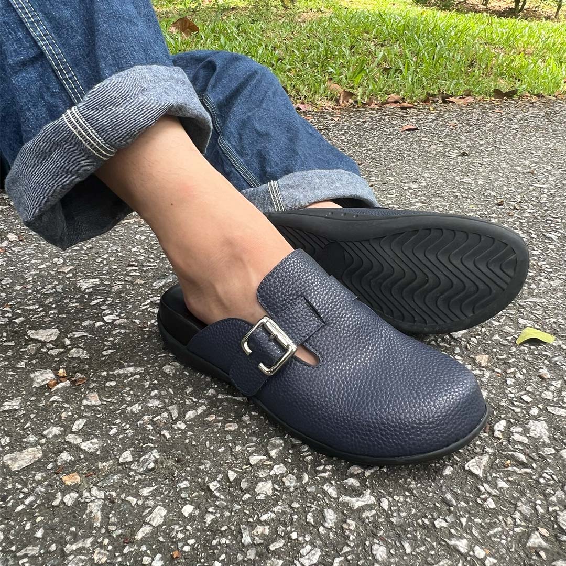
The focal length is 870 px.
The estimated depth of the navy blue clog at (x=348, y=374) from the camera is 24.6 inches.
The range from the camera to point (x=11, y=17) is 23.5 inches.
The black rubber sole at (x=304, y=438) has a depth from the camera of 24.9 inches.
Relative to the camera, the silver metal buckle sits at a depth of 24.7 inches.
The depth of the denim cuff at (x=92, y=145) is 23.9 inches.
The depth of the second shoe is 28.3 inches.
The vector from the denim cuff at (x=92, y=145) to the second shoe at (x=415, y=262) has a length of 11.0 inches.
